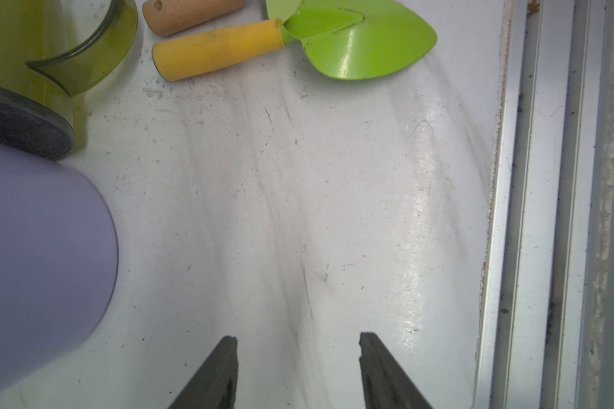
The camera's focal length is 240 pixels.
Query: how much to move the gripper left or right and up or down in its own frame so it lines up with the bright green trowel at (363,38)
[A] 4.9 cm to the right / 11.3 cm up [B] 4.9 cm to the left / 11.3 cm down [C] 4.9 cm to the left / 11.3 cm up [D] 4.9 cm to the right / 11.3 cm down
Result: A
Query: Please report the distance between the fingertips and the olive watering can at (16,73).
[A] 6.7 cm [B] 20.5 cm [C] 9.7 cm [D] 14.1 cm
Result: B
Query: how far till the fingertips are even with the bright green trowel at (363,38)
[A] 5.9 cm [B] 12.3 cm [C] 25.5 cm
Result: B
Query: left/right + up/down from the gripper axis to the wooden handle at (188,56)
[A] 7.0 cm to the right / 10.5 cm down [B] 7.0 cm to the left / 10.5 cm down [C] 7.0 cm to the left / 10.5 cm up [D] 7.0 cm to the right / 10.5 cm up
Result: C
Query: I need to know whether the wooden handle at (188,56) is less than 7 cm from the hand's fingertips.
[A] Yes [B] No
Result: B
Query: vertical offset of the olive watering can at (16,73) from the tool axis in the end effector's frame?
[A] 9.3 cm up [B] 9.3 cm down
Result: A
